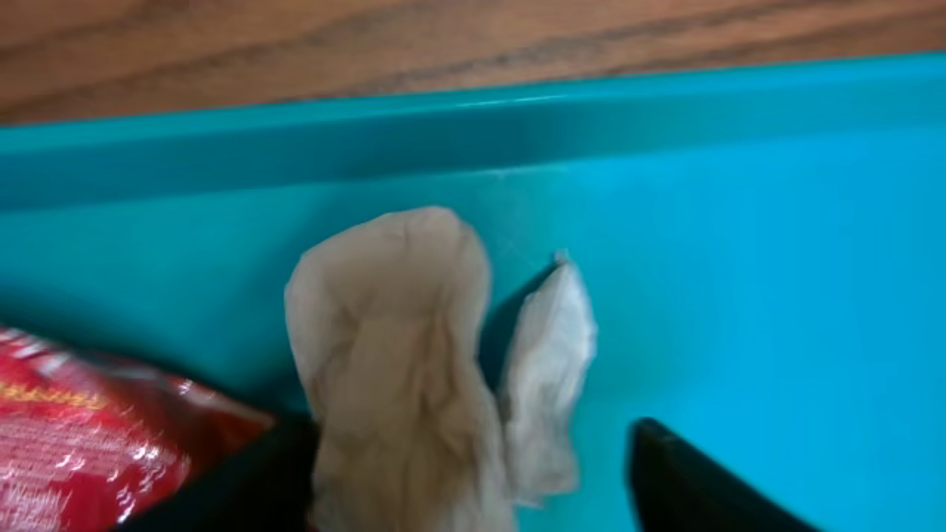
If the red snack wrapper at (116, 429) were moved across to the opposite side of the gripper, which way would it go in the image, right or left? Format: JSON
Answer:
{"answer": "right"}
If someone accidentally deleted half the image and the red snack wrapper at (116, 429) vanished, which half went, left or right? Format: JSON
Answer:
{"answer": "left"}
